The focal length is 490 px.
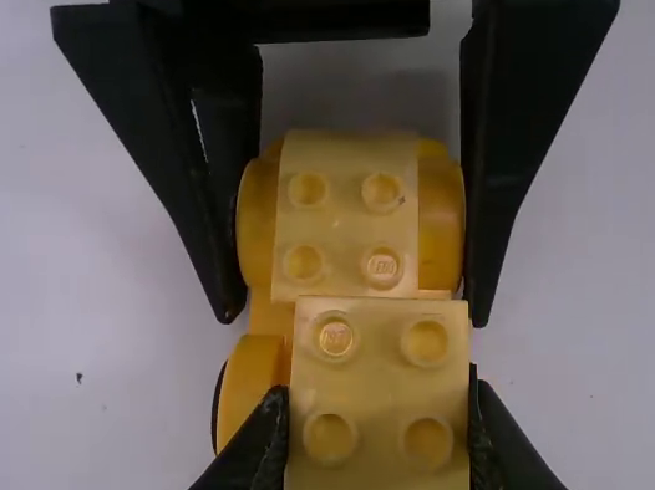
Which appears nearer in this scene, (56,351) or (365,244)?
(365,244)

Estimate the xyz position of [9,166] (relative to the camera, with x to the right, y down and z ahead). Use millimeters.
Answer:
(-104, -26, 165)

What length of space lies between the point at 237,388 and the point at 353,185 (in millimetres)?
51

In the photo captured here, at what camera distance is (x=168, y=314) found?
0.15 m

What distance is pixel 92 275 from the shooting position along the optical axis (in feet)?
0.50

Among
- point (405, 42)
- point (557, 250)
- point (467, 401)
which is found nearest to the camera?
point (467, 401)

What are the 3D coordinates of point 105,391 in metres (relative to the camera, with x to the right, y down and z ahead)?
(-0.063, 0.042, 0.143)

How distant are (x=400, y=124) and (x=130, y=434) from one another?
12.1cm

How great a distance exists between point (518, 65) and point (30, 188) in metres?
0.15

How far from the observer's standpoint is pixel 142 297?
148 mm

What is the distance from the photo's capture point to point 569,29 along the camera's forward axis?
7.7 centimetres

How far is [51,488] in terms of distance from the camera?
5.41 inches

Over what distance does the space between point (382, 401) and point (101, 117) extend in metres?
0.14

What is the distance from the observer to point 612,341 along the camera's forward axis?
0.427 feet

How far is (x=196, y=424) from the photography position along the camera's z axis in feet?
0.45

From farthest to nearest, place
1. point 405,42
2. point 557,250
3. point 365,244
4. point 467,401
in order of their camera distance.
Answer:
point 405,42, point 557,250, point 365,244, point 467,401

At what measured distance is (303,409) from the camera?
8.6cm

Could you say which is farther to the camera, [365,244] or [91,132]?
[91,132]

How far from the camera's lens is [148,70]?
0.09 meters

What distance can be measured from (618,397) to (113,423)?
0.457 feet

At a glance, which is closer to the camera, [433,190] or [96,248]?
[433,190]

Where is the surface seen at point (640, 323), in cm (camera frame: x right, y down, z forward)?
(8.8, 2.2, 13.0)

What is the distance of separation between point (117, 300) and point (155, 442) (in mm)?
42
